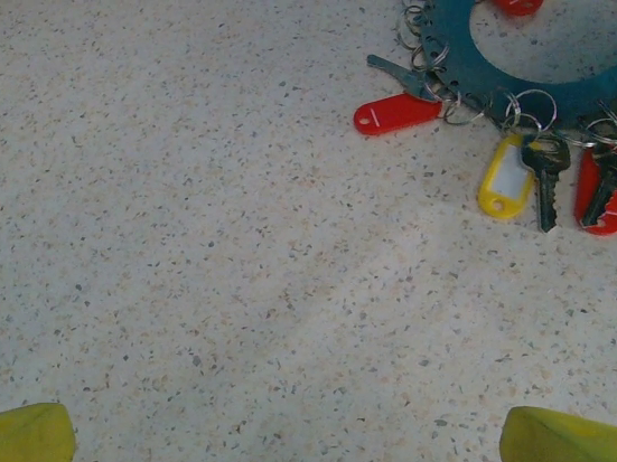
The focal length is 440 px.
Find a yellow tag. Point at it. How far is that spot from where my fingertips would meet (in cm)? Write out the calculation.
Where the fingertips would meet: at (284, 427), depth ≈ 9.3 cm
Yellow tag: at (504, 176), depth ≈ 22.0 cm
Ahead = object depth - fingertip depth = 22.0 - 9.3 = 12.7 cm
Right of the fingertips ≈ 11.3 cm
Down from the fingertips ≈ -8.1 cm
Distance = √(ahead² + right² + down²) = √(12.7² + 11.3² + (-8.1)²) = 18.8 cm
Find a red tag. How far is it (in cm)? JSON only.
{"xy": [398, 115], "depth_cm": 24.0}
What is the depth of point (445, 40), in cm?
25.2
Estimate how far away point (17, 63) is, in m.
0.315
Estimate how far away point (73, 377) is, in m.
0.228
